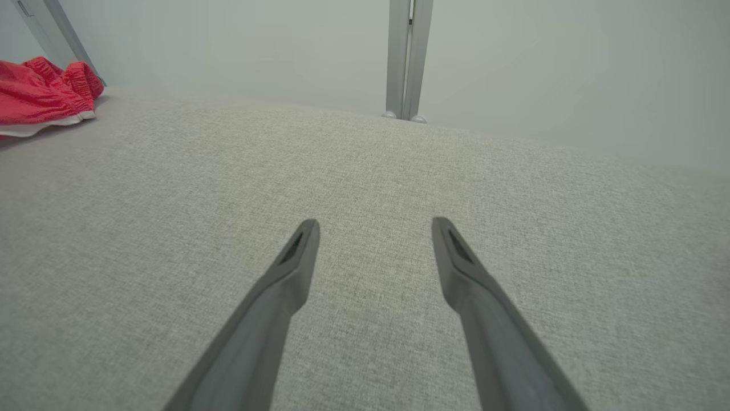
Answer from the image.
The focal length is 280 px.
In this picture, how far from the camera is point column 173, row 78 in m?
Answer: 0.793
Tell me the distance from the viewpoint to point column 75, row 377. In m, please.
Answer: 0.135
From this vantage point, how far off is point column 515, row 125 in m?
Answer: 0.577
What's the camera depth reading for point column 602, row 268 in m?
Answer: 0.181
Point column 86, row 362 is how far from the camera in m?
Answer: 0.140
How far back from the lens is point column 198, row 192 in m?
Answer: 0.229
